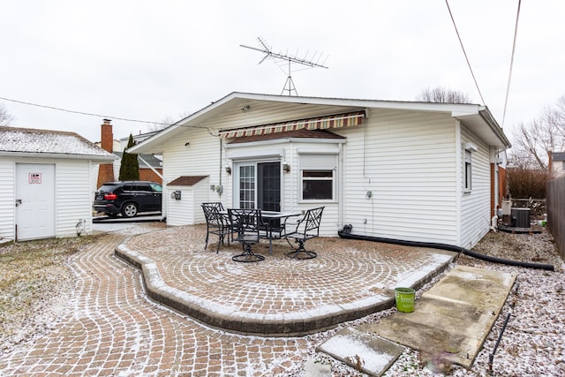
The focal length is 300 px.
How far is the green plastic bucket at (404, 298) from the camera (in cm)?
343.2
